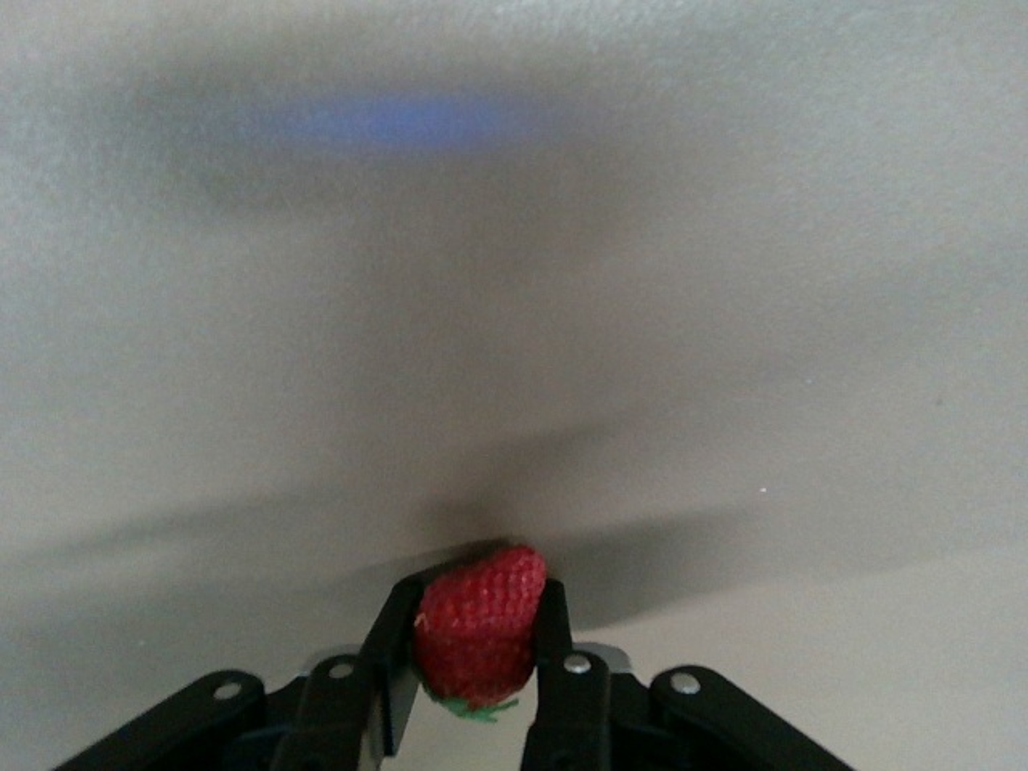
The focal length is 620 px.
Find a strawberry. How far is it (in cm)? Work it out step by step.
Location: (476, 611)
Opposite edges: (463, 715), (486, 558)
Span in the image = √((486 − 463)² + (715 − 558)²) = 159 px
Physical span ≈ 3.3 cm
Depth = focal length × physical span ÷ span in the image = 620 × 3.3 ÷ 159 = 12.9 cm
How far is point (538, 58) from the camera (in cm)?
10.0
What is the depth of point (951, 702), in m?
0.18
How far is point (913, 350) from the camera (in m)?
0.12
